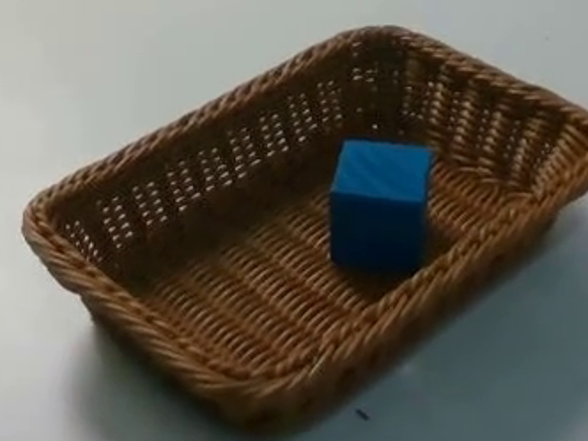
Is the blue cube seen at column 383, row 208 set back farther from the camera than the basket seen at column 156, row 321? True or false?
true
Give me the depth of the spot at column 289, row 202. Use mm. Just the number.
653
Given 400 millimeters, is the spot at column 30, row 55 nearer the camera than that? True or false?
false
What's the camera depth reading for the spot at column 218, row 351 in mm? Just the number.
552
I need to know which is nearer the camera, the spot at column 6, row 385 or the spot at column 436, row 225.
spot at column 6, row 385
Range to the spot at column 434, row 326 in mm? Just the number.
583
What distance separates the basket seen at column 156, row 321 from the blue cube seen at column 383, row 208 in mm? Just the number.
149
